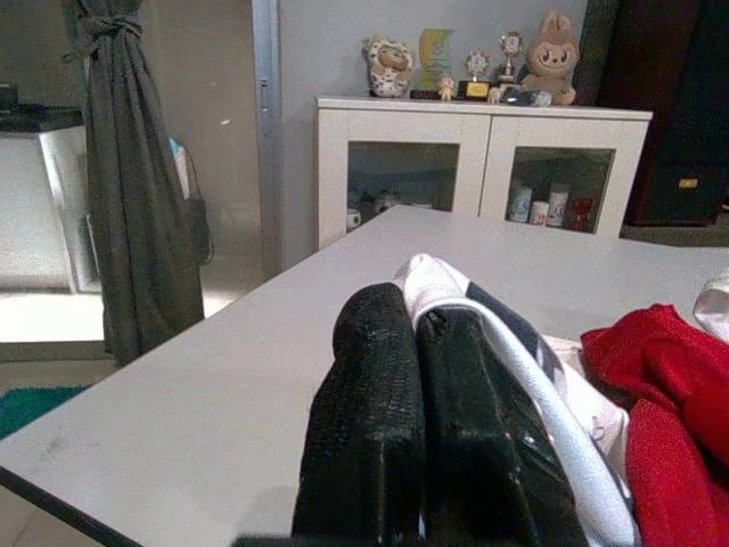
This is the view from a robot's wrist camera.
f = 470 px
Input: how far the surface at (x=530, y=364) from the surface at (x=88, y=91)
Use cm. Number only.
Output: 133.0
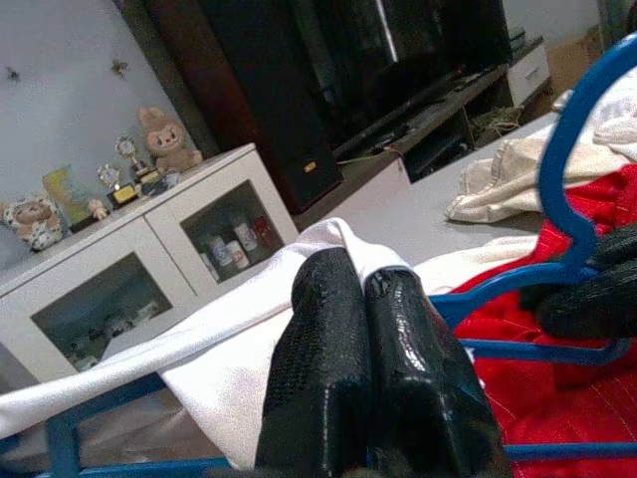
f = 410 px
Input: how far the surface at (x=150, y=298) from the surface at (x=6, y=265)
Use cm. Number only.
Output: 48.1
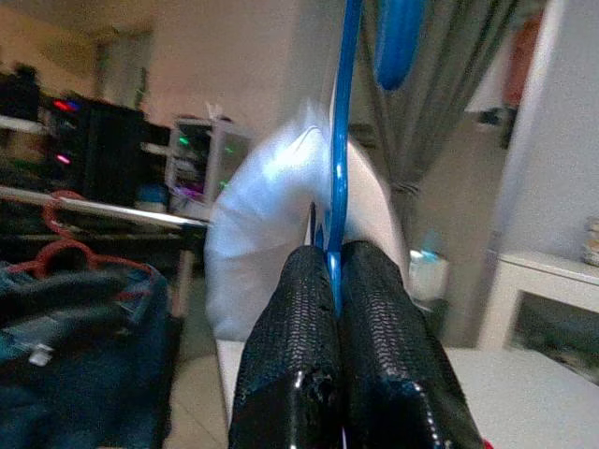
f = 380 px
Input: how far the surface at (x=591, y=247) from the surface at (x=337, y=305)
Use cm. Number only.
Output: 139.4
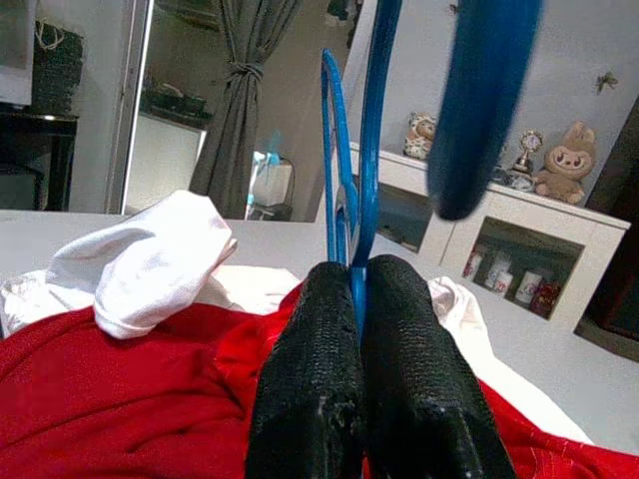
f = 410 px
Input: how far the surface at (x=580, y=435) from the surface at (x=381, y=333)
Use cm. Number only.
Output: 37.9
